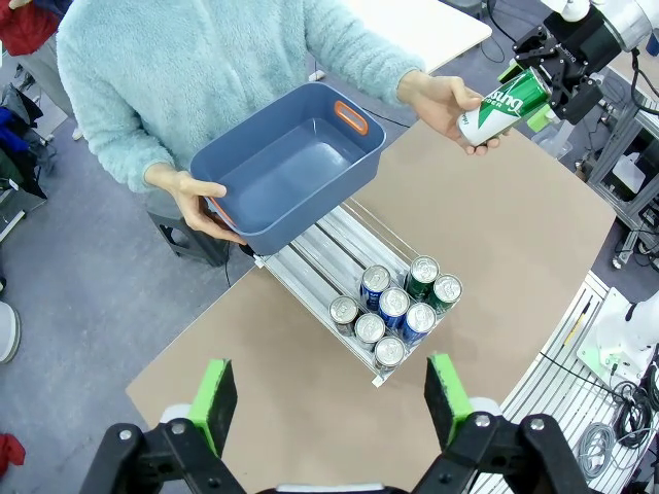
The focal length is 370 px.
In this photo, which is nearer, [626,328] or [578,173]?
[626,328]

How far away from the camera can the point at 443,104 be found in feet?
1.665

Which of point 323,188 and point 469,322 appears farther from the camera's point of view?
point 469,322

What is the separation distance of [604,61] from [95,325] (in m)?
2.207

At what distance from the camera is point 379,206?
85.2cm

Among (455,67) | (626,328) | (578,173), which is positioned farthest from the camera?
(455,67)

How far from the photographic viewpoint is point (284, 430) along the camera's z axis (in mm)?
675

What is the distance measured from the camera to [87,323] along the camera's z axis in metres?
1.700

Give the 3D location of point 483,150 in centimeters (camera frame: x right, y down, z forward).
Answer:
(21.0, -13.6, 47.0)

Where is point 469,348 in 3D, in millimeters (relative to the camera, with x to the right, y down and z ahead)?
(285, 204, 712)

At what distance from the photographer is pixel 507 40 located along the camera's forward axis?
244.7cm

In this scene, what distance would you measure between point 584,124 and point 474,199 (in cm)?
205.2

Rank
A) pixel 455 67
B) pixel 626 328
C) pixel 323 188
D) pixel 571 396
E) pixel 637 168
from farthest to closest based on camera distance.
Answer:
1. pixel 455 67
2. pixel 637 168
3. pixel 571 396
4. pixel 626 328
5. pixel 323 188

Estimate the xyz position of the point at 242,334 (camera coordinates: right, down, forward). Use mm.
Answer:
(-187, 181, 758)

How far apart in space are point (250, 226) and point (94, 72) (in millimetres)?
385

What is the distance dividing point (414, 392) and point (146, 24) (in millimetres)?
823

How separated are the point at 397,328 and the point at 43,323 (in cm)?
210.7

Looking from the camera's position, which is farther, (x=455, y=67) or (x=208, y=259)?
(x=455, y=67)

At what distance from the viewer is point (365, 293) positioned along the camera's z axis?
2.260ft

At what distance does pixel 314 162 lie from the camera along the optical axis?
0.648 meters

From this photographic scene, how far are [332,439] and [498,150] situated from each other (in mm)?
811

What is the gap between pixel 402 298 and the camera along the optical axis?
62.1 centimetres

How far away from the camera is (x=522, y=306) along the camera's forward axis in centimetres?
73.6
